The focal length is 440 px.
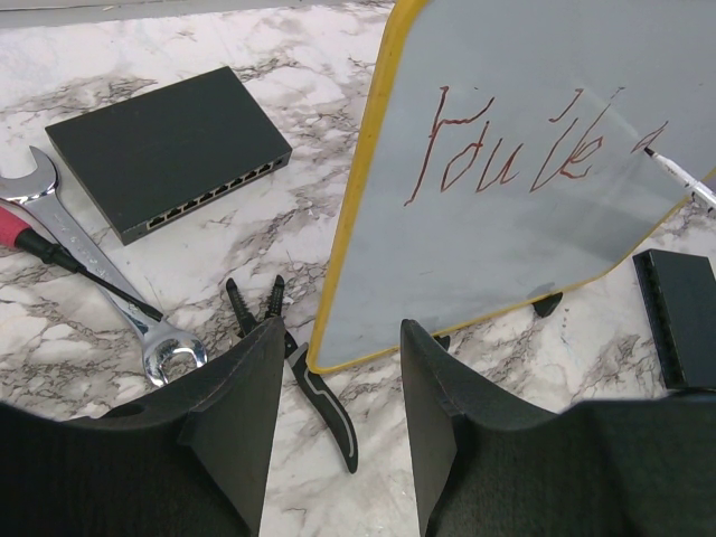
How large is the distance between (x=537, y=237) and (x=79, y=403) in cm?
33.1

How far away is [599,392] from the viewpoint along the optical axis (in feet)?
1.449

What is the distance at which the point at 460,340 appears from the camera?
0.407 meters

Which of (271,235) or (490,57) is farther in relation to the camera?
(271,235)

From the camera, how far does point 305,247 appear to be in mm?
385

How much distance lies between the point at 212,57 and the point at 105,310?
0.261 m

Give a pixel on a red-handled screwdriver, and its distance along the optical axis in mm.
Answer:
(66, 257), 305 mm

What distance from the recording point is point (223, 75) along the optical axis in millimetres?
389

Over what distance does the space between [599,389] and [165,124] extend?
18.75 inches

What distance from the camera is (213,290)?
1.135ft

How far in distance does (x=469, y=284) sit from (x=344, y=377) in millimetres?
126

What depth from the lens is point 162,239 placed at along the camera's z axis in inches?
13.60

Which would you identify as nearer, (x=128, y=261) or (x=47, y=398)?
(x=47, y=398)

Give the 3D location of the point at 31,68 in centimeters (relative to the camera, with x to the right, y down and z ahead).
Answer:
(-27.1, -16.8, 35.6)

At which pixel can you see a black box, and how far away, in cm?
(168,145), 34.9 cm

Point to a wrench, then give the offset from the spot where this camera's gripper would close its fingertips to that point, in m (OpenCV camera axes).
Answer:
[102,273], offset (-0.182, -0.019, 0.167)

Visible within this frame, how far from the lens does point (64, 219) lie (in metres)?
0.320

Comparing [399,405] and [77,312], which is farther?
[399,405]

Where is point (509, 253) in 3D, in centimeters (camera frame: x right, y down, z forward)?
(10.3, -1.4, 30.6)

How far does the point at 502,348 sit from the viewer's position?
1.377 ft
